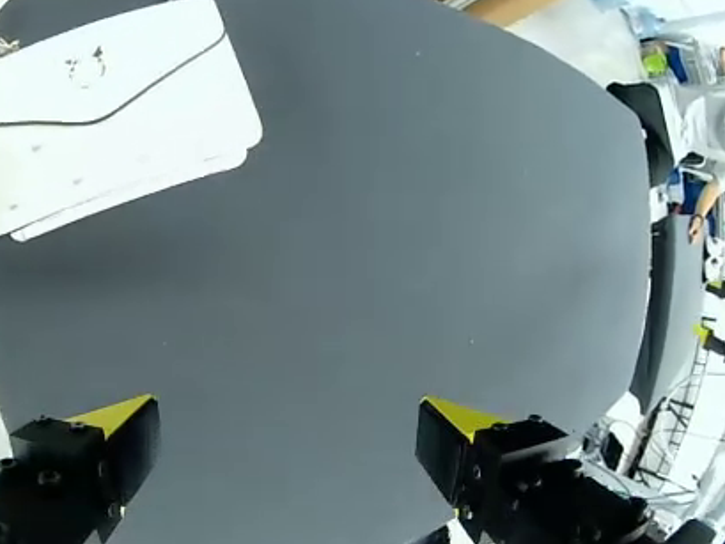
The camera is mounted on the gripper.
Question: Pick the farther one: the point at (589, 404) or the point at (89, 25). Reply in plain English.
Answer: The point at (589, 404), by depth.

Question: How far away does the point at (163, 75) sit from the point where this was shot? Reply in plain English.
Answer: That's 19 cm.

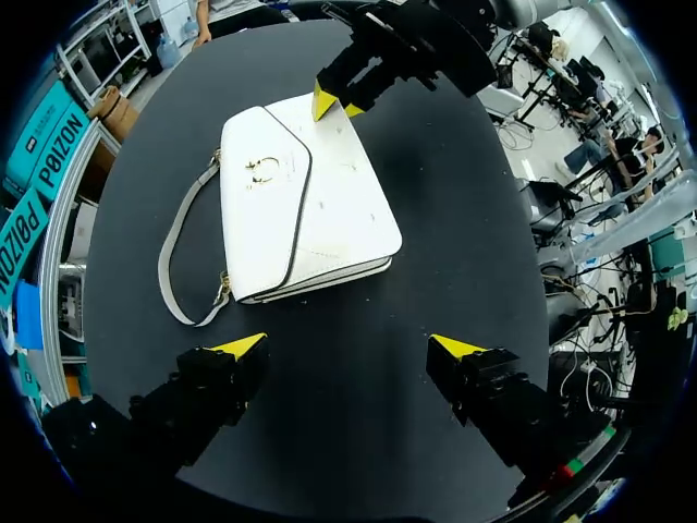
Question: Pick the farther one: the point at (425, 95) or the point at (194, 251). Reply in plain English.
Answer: The point at (425, 95), by depth.

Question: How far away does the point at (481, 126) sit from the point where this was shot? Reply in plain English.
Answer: That's 28 cm.

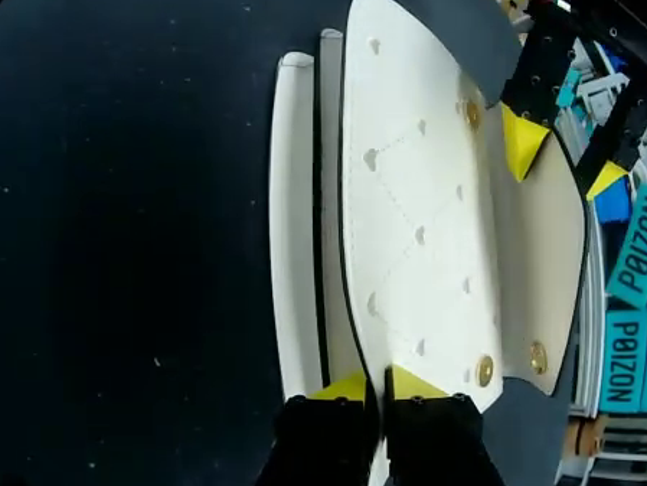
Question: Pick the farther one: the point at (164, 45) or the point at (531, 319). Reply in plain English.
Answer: The point at (531, 319), by depth.

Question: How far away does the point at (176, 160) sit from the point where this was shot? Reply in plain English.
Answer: That's 12 cm.

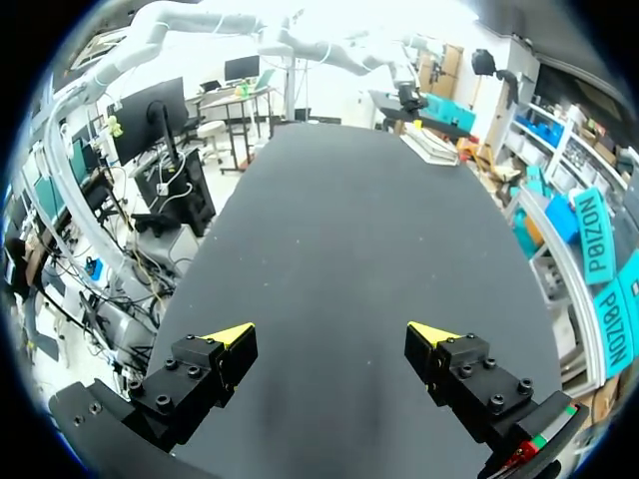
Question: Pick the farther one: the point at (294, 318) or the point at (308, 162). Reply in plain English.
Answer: The point at (308, 162), by depth.

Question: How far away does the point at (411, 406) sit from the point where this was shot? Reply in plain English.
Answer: That's 18 cm.

